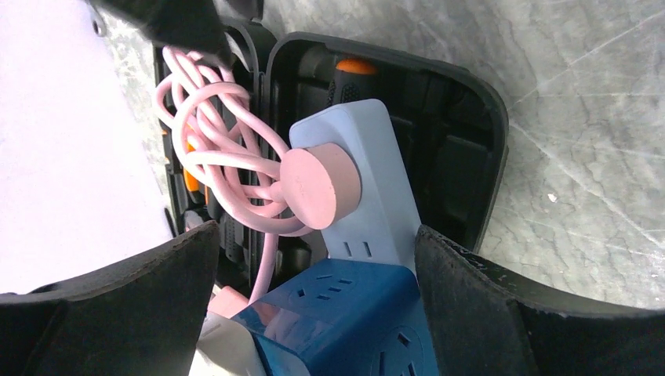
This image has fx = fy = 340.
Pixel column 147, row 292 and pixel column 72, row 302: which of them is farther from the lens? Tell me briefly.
Pixel column 147, row 292.
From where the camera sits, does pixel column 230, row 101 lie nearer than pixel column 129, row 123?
yes
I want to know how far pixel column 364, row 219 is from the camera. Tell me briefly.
Somewhere near 0.147 m.
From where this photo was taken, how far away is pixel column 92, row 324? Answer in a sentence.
That's 0.068 m.
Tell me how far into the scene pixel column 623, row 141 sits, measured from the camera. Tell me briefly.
Depth: 0.133 m.
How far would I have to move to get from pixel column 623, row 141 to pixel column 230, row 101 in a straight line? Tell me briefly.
Looks like 0.194 m.
